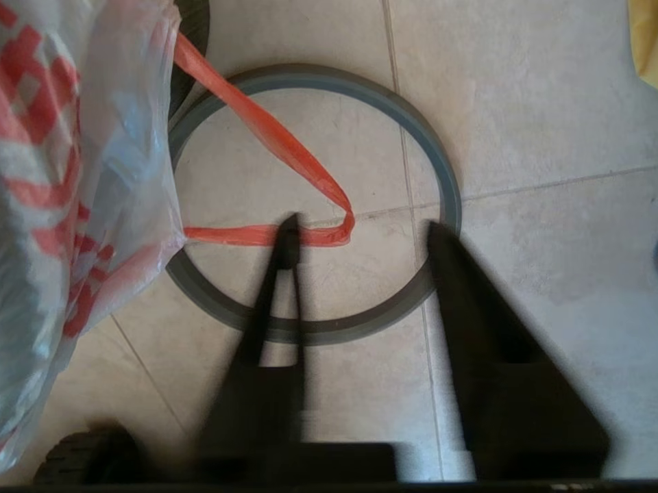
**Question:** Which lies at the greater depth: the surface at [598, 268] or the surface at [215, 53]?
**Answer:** the surface at [598, 268]

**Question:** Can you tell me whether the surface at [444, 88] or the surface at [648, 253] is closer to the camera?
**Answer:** the surface at [444, 88]

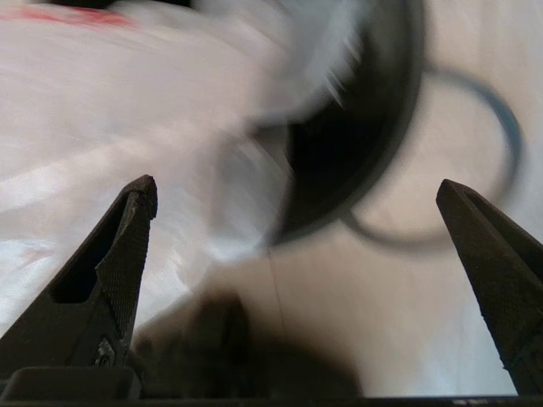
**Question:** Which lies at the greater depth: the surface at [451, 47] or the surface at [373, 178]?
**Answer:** the surface at [451, 47]

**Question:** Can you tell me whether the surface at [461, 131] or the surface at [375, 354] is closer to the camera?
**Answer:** the surface at [461, 131]

